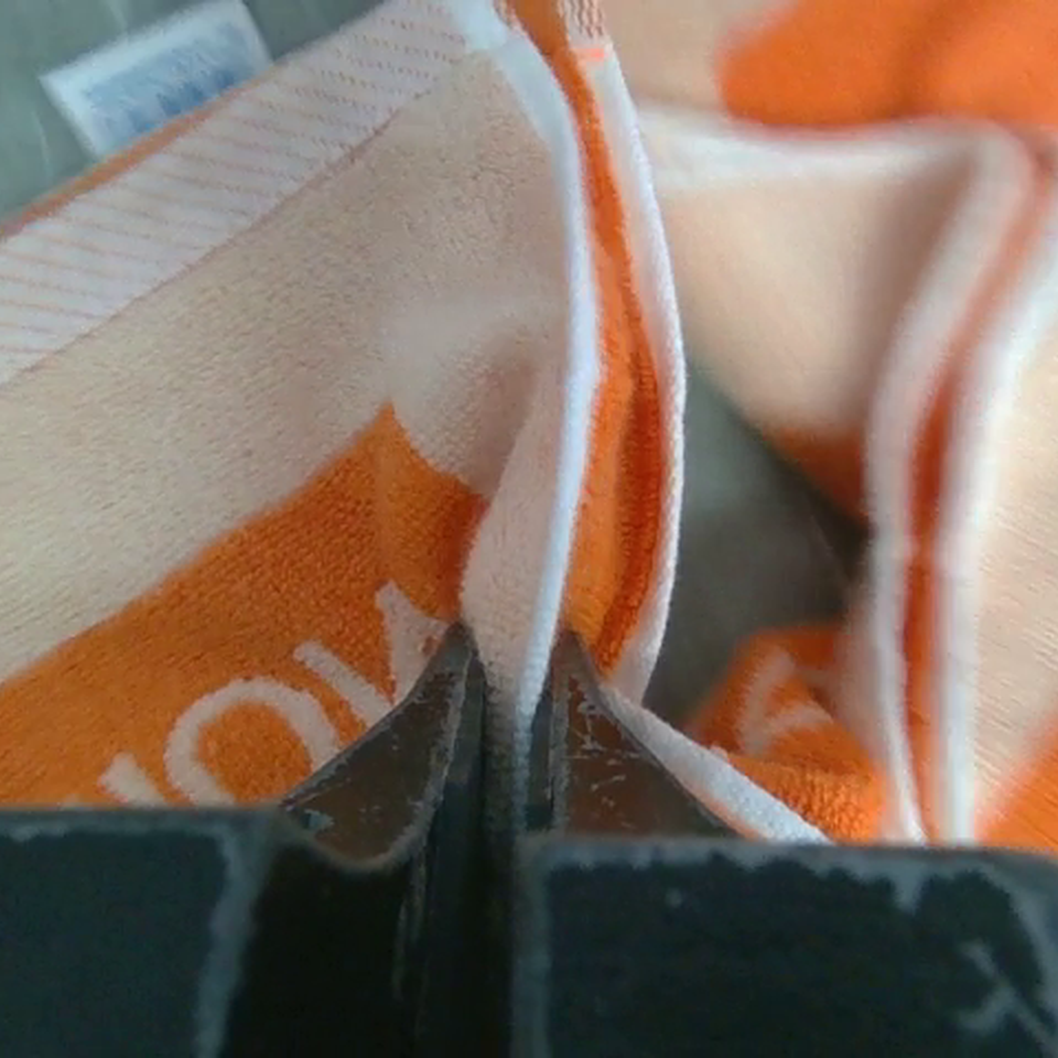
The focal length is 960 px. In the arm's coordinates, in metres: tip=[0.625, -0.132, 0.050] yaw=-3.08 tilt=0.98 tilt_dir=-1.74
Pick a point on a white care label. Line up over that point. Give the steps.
White care label: at (168, 67)
Going straight down, the gripper lands at: (477, 636)
Error right in the picture ≈ -0.057 m
Error up in the picture ≈ 0.097 m
Picture right, in the arm's axes = (cos(yaw), sin(yaw)) = (cos(-3.08), sin(-3.08)) = (-0.998, -0.062)
Picture up, in the arm's axes = (-sin(yaw), cos(yaw)) = (0.062, -0.998)
Move = error right * picture right + error up * picture up = -0.057 * (-0.998, -0.062) + 0.097 * (0.062, -0.998) = (0.063, -0.093) m
Goal = tip + move = (0.625, -0.132) + (0.063, -0.093) = (0.688, -0.225) m
Distance to move = sqrt(0.063^2 + (-0.093)^2) = 0.112 m
Lined up before moving (within 0.02 m)? 0.112 >= 0.02, so no
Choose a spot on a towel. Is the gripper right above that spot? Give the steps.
Towel: at (71, 545)
Going straight down, the gripper lands at: (477, 636)
Error right in the picture ≈ -0.069 m
Error up in the picture ≈ 0.015 m
Picture right, in the arm's axes = (cos(yaw), sin(yaw)) = (cos(-3.08), sin(-3.08)) = (-0.998, -0.062)
Picture up, in the arm's axes = (-sin(yaw), cos(yaw)) = (0.062, -0.998)
Move = error right * picture right + error up * picture up = -0.069 * (-0.998, -0.062) + 0.015 * (0.062, -0.998) = (0.070, -0.011) m
Goal = tip + move = (0.625, -0.132) + (0.070, -0.011) = (0.695, -0.143) m
Distance to move = sqrt(0.070^2 + (-0.011)^2) = 0.071 m
Lined up (within 0.02 m)? 0.071 >= 0.02, so no
